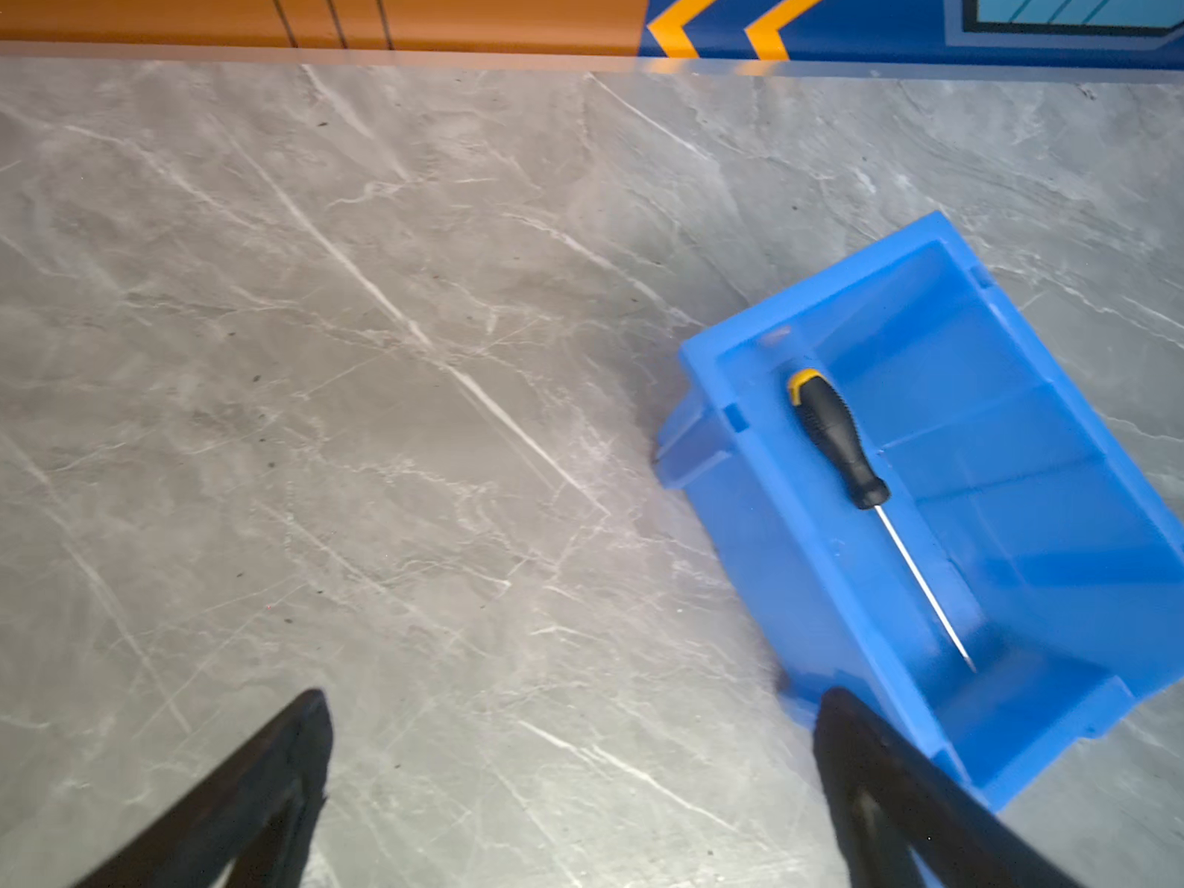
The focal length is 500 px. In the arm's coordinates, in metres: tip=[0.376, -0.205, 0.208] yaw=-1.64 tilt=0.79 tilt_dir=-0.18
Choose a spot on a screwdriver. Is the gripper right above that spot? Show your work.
Screwdriver: at (839, 443)
Where the gripper would land: (537, 647)
Error right in the image ≈ 0.179 m
Error up in the image ≈ 0.107 m
Image right, in the arm's axes = (cos(yaw), sin(yaw)) = (cos(-1.64), sin(-1.64)) = (-0.069, -0.998)
Image up, in the arm's axes = (-sin(yaw), cos(yaw)) = (0.998, -0.069)
Move = error right × image right + error up × image up = 0.179 × (-0.069, -0.998) + 0.107 × (0.998, -0.069) = (0.094, -0.186) m
Goal = tip + move = (0.376, -0.205) + (0.094, -0.186) = (0.470, -0.391) m
Length of the move = √(0.094² + (-0.186)²) = 0.208 m
Lined up (within 0.02 m)? 0.208 ≥ 0.02, so no
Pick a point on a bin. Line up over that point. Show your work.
Bin: at (1025, 473)
Where the gripper would land: (537, 647)
Error right in the image ≈ 0.242 m
Error up in the image ≈ 0.079 m
Image right, in the arm's axes = (cos(yaw), sin(yaw)) = (cos(-1.64), sin(-1.64)) = (-0.069, -0.998)
Image up, in the arm's axes = (-sin(yaw), cos(yaw)) = (0.998, -0.069)
Move = error right × image right + error up × image up = 0.242 × (-0.069, -0.998) + 0.079 × (0.998, -0.069) = (0.062, -0.247) m
Goal = tip + move = (0.376, -0.205) + (0.062, -0.247) = (0.438, -0.452) m
Length of the move = √(0.062² + (-0.247)²) = 0.255 m
Lined up before the move (within 0.02 m)? 0.255 ≥ 0.02, so no
